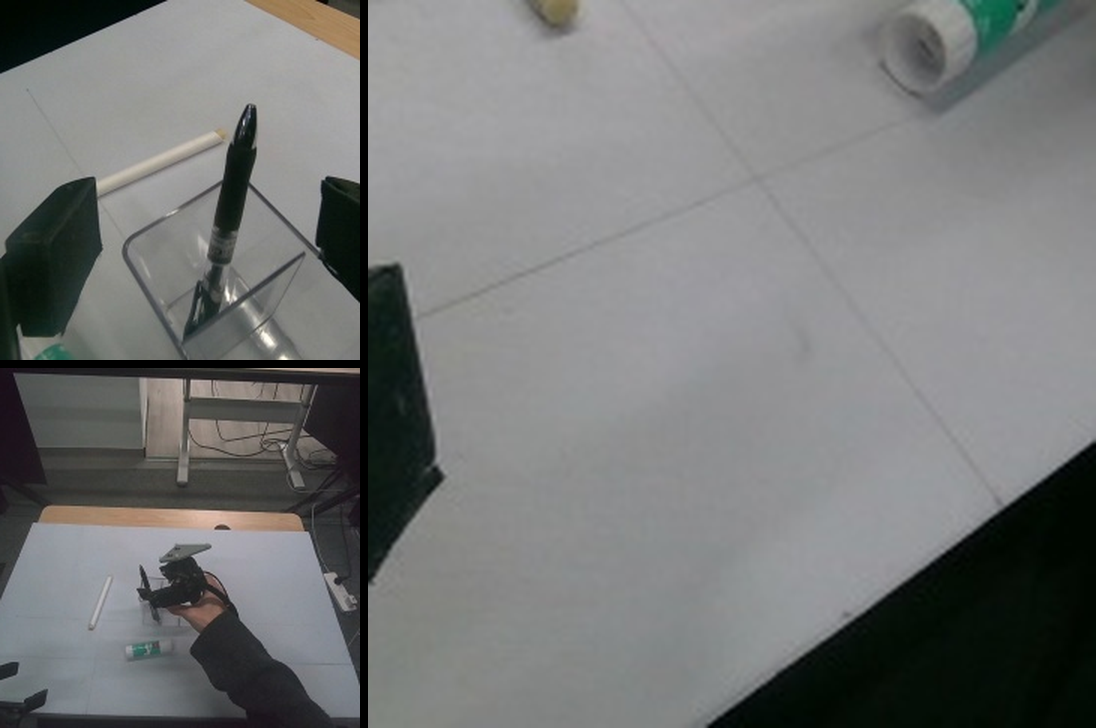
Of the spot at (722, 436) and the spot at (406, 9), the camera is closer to the spot at (722, 436).
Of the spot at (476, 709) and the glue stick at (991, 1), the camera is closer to the spot at (476, 709).
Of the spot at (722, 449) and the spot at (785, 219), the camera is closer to the spot at (722, 449).
